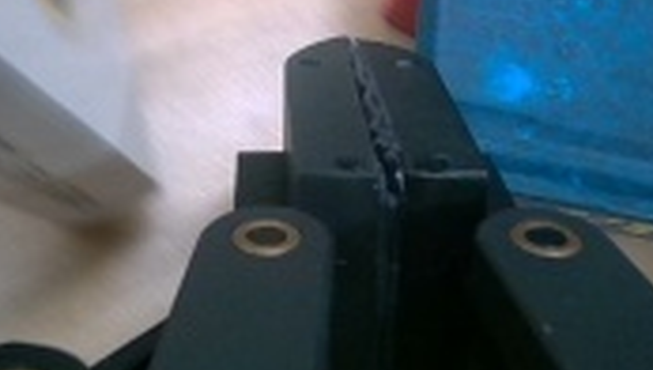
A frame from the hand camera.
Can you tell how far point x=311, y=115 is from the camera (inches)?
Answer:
Roughly 3.5 in
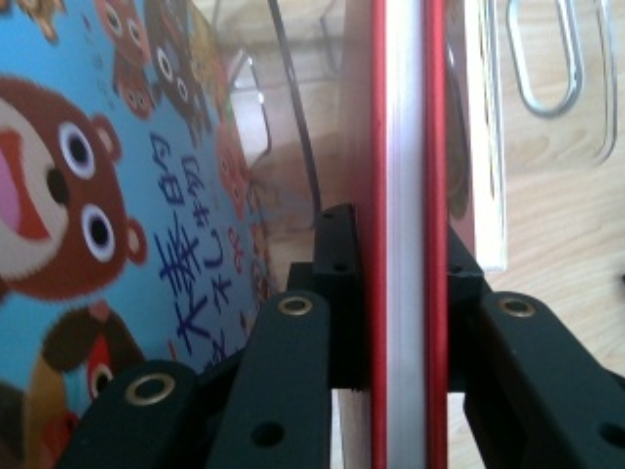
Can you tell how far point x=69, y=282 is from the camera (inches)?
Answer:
Roughly 3.3 in
